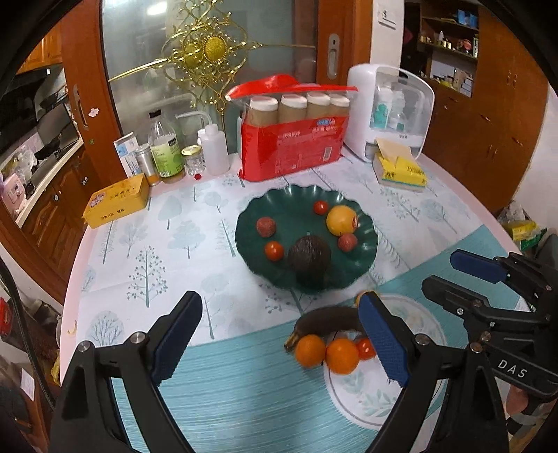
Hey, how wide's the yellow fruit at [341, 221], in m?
0.054 meters, roughly.

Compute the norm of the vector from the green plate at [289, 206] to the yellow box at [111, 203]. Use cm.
Best guess: 41.7 centimeters.

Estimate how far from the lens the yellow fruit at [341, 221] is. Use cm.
Maybe 34.1 centimeters.

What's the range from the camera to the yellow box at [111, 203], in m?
Around 0.390 meters.

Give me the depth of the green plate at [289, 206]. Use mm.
Estimated at 420 millimeters.

